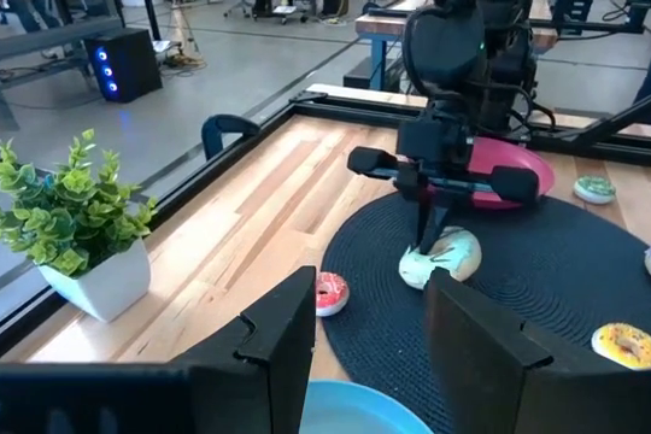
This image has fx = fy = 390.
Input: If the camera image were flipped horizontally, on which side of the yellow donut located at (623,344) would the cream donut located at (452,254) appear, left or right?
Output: right
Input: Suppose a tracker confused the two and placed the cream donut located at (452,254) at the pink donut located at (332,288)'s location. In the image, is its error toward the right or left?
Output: left
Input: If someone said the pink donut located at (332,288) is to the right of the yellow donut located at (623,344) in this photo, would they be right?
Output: no
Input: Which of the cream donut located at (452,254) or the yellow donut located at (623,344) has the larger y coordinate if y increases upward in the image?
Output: the cream donut
